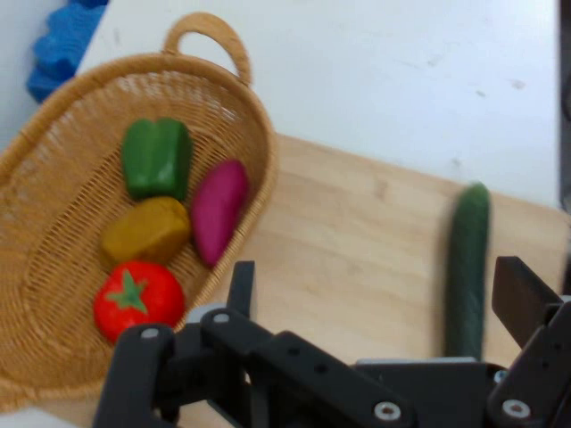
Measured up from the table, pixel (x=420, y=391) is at 16 in.
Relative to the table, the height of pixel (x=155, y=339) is 16 in.
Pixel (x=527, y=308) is 15 in above the table.
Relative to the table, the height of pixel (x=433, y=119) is 0 in.
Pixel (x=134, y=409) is 17 in above the table.
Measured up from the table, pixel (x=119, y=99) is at 2 in.
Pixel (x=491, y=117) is 0 in above the table.
